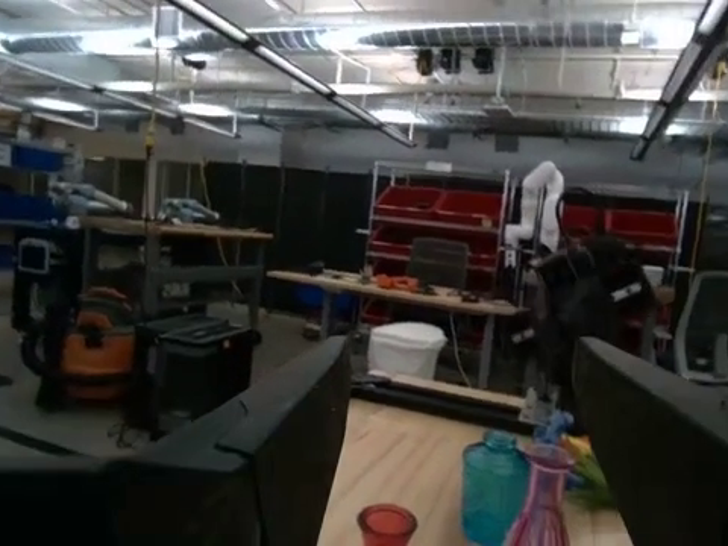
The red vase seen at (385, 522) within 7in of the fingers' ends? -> no
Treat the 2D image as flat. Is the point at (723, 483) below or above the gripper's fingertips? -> below
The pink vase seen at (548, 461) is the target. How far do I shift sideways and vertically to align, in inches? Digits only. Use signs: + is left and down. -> [-2.9, +7.1]
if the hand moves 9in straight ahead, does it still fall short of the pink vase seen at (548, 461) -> no
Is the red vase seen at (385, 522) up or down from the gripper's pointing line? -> down
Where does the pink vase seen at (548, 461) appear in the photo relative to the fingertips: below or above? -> below
